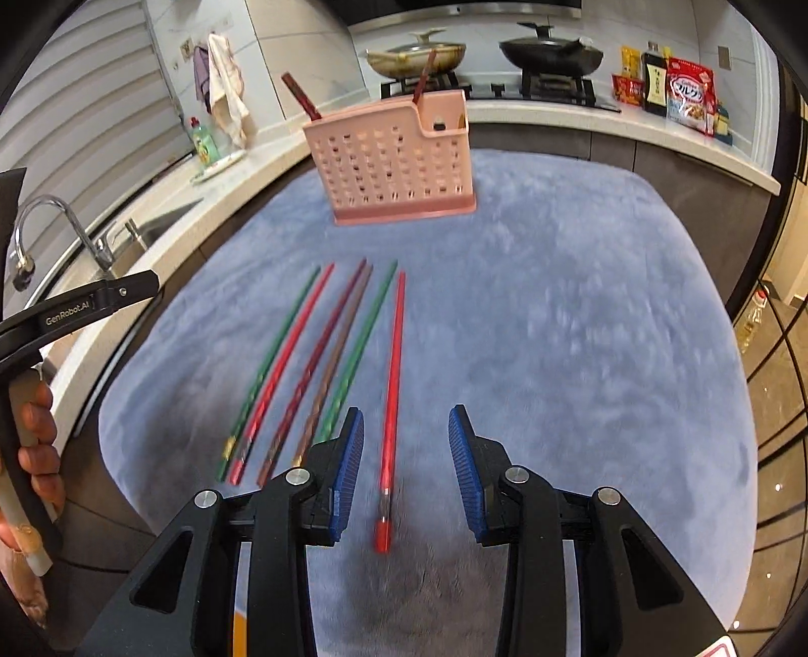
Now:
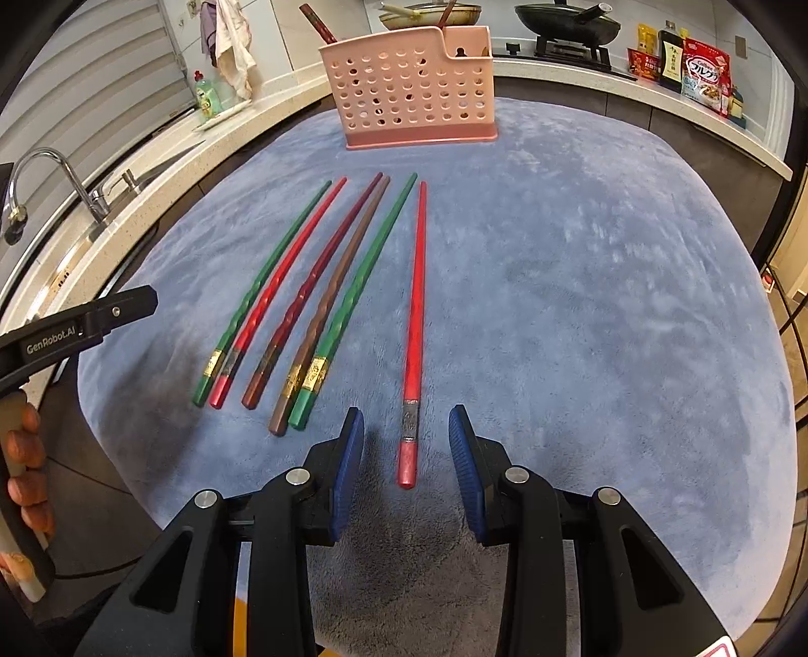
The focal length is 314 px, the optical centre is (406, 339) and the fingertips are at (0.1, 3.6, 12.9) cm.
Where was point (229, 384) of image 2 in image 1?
[244, 467]
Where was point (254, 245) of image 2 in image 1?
[254, 333]
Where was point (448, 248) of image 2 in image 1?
[420, 348]
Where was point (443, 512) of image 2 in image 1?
[409, 570]
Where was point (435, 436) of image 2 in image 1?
[405, 516]
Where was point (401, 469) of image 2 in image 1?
[377, 540]
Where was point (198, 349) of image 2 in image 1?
[215, 433]
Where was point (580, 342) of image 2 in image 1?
[527, 438]
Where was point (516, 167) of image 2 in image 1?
[490, 247]
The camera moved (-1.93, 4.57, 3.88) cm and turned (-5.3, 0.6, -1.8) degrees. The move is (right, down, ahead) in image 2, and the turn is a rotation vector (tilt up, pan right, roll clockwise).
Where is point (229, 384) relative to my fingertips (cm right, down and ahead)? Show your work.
Same point in image 1: (244, 467)
Lens distortion: too large to triangulate
Depth by eye ≈ 16.7 cm
Right of the camera ≈ -10.7 cm
Down from the camera ≈ 2.7 cm
Offset = (right, down, depth) - fingertips = (-10.7, 2.7, 16.7) - (0.1, 3.6, 12.9) = (-10.8, -0.9, 3.8) cm
If I closed now, would that point be between the fingertips? no
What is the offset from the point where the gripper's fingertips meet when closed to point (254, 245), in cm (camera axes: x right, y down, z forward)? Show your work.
Same point in image 1: (254, 333)
Lens distortion: too large to triangulate
Depth by eye ≈ 24.3 cm
Right of the camera ≈ -13.3 cm
Down from the camera ≈ -8.3 cm
Offset = (right, down, depth) - fingertips = (-13.3, -8.3, 24.3) - (0.1, 3.6, 12.9) = (-13.4, -11.9, 11.4) cm
If I closed now, would that point be between the fingertips? no
